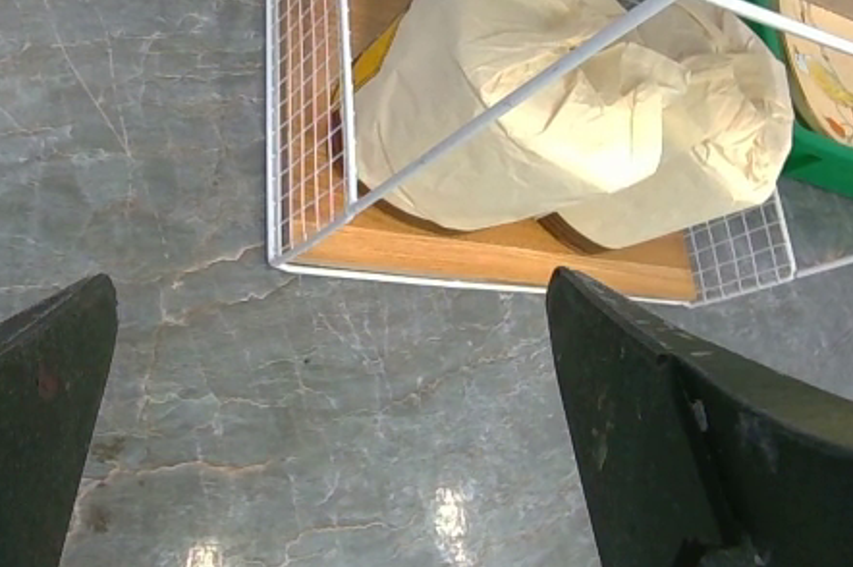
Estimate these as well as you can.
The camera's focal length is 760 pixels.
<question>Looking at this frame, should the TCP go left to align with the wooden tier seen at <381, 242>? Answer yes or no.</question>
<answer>No.</answer>
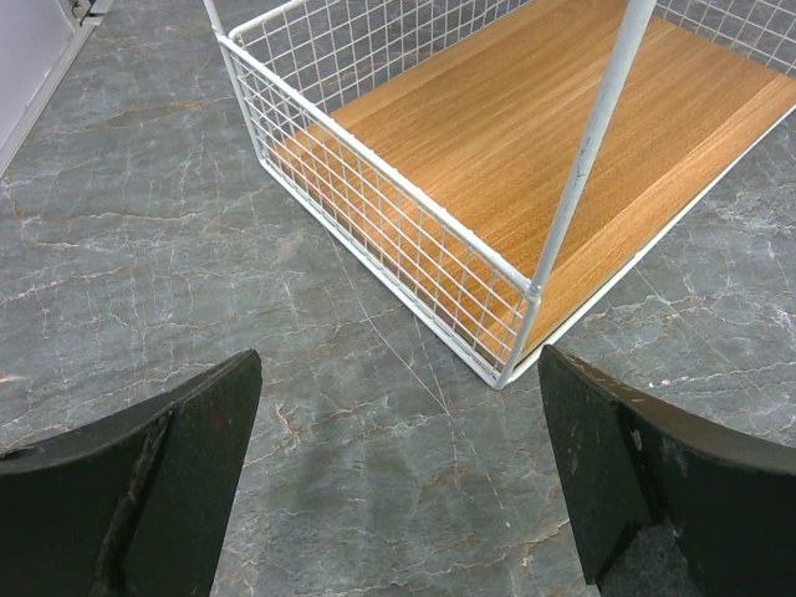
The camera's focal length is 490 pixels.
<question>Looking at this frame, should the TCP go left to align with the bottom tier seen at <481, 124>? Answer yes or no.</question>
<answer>No.</answer>
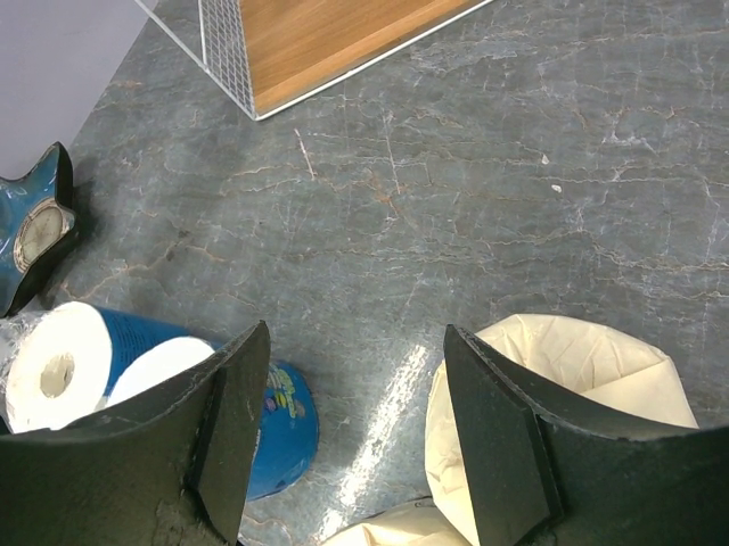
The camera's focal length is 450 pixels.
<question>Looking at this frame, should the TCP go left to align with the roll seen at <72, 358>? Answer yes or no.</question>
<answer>Yes.</answer>
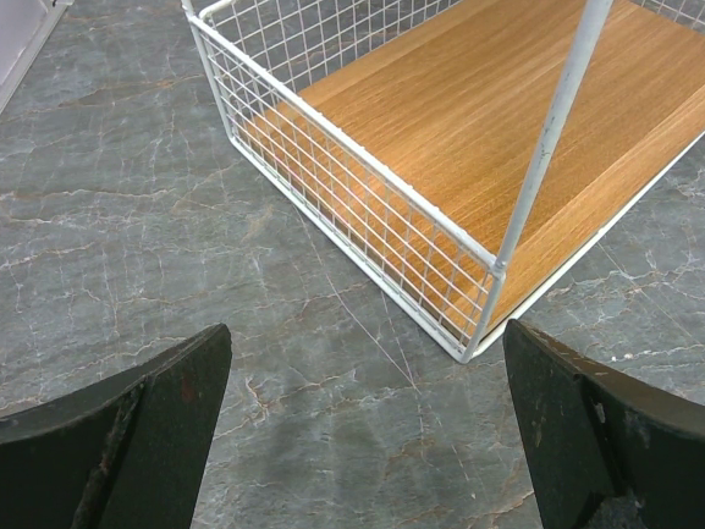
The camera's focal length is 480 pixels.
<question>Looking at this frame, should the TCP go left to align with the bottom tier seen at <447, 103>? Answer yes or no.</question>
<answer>No.</answer>
